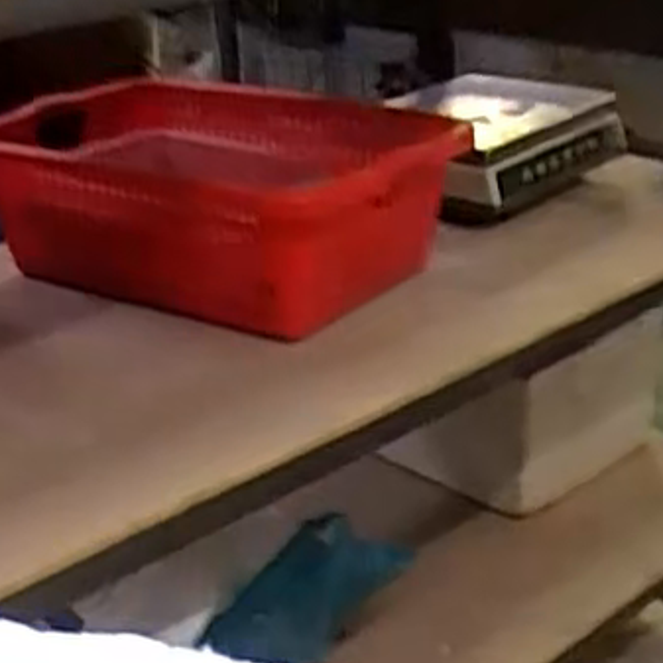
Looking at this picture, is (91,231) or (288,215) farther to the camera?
(91,231)

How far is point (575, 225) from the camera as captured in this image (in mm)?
1363

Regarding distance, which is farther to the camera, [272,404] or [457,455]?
[457,455]

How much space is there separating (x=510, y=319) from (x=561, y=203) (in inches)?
11.66

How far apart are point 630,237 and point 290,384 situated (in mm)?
457

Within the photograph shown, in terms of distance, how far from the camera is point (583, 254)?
1.299m

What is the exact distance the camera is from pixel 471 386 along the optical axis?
42.54 inches

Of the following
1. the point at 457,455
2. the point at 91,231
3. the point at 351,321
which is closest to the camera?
the point at 351,321

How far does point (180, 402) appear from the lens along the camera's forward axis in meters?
1.089

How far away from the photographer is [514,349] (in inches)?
43.16

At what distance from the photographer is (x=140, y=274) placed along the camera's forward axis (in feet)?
4.128

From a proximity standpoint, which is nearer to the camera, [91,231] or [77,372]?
[77,372]

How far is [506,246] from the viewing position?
4.437 feet

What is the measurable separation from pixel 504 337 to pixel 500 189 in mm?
268

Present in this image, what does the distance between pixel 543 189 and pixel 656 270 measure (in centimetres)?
21.4

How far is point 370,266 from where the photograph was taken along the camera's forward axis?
111.2 centimetres

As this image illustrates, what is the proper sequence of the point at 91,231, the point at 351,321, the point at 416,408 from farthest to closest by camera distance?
the point at 91,231, the point at 351,321, the point at 416,408

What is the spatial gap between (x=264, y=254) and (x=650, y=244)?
0.422m

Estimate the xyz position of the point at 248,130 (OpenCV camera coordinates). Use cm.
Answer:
(-9.0, -21.8, 139.2)

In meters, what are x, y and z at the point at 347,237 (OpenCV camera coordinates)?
(0.013, -0.080, 1.079)

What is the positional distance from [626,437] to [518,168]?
451 mm

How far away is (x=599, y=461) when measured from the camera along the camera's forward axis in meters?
1.600

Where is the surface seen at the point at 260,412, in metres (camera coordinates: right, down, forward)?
(-0.060, 0.068, 1.057)
